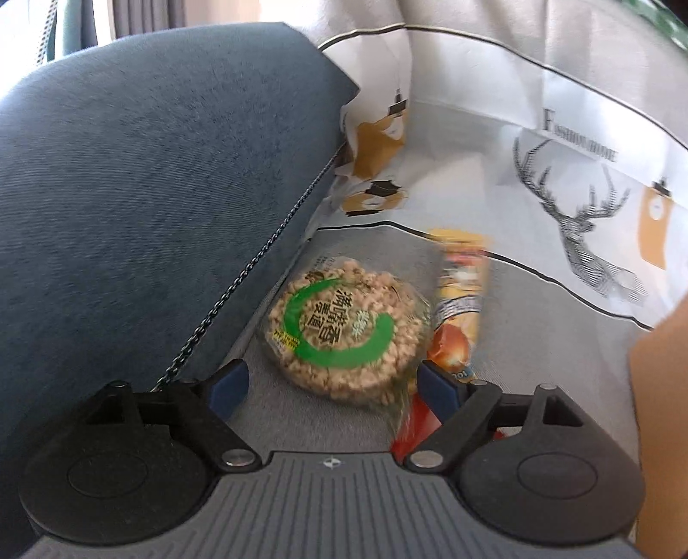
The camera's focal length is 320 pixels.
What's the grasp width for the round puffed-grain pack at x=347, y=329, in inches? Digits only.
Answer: 3
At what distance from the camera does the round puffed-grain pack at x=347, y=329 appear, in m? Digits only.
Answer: 0.16
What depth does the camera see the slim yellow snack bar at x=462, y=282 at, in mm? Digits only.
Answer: 179
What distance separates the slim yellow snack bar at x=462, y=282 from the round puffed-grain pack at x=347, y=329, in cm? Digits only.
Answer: 8
